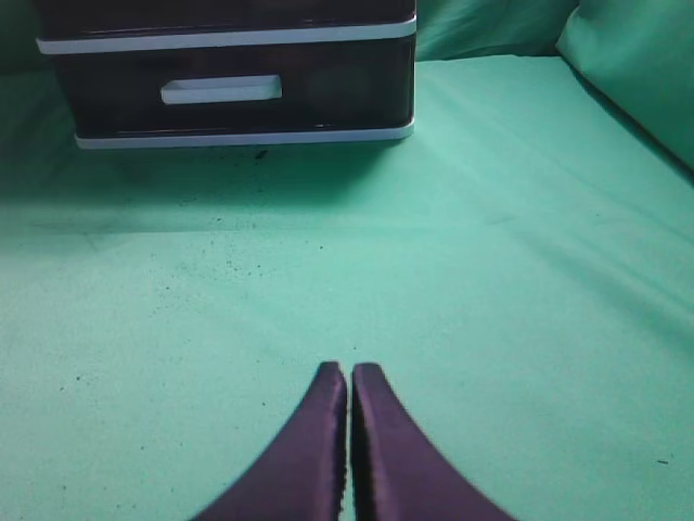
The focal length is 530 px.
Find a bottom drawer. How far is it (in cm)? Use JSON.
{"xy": [233, 91], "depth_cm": 44.8}
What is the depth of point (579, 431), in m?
0.25
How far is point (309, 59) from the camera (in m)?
0.45
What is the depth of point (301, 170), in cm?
45.8
